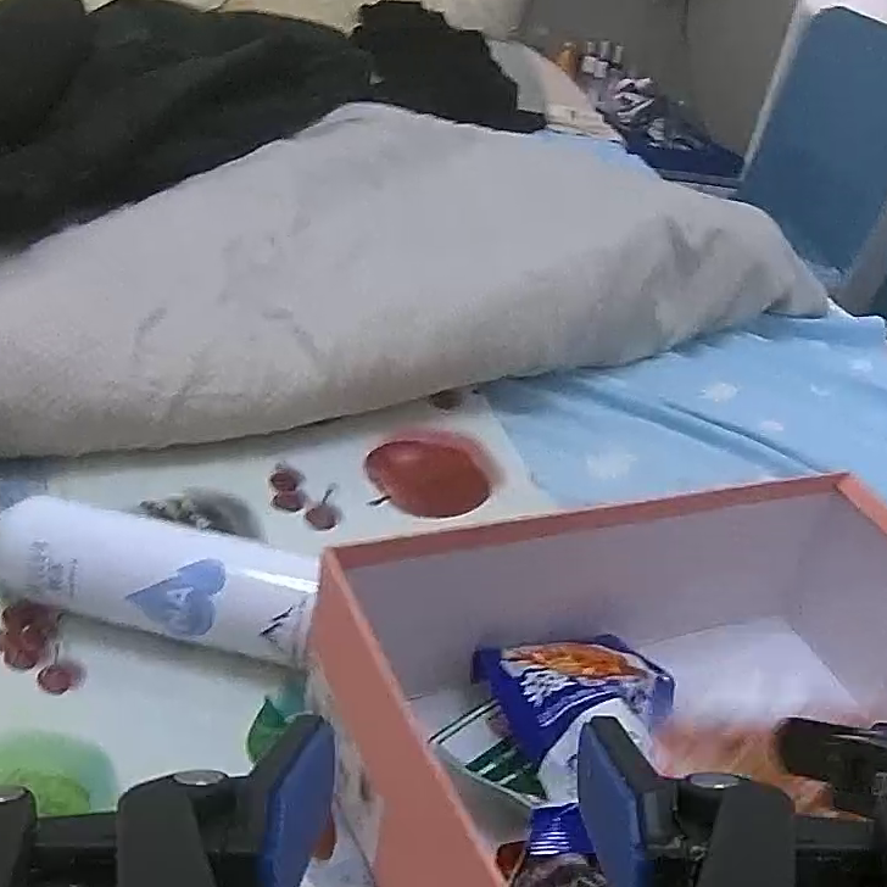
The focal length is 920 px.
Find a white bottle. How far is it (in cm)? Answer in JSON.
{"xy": [130, 570], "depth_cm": 44.0}
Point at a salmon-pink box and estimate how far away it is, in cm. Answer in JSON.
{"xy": [780, 598], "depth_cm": 57.7}
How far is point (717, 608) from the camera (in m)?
0.548
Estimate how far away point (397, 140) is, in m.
0.834
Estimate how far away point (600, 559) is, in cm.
46.8
